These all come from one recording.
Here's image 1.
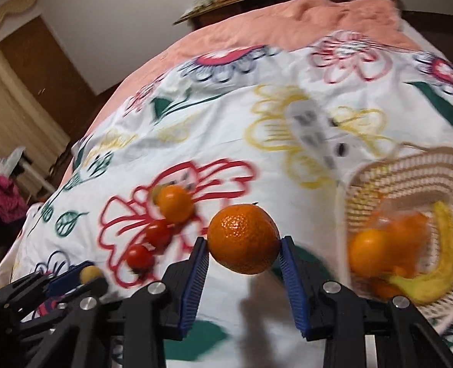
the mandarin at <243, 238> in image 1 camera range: 11 centimeters
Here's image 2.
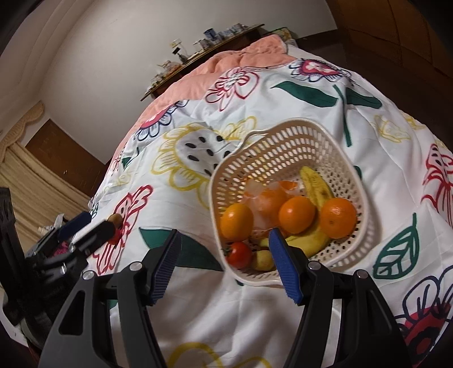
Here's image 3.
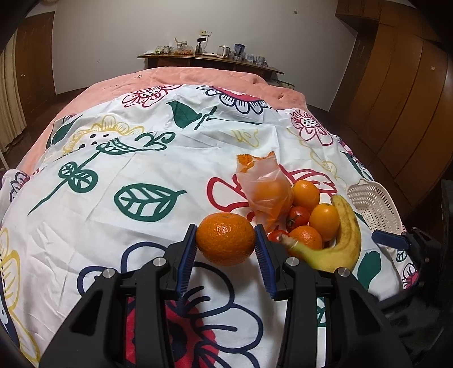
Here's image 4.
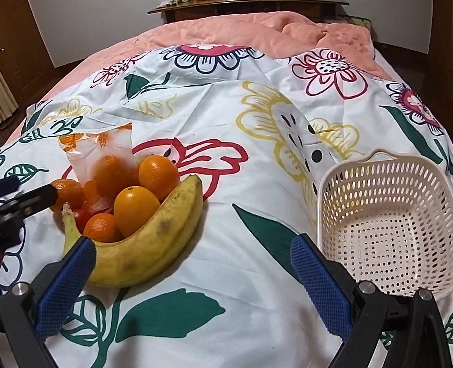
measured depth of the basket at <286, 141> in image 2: 21 centimeters
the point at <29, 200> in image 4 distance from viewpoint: 14 centimeters
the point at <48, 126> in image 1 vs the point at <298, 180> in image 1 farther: the point at <48, 126> in image 1
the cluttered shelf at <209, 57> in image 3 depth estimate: 183 centimeters
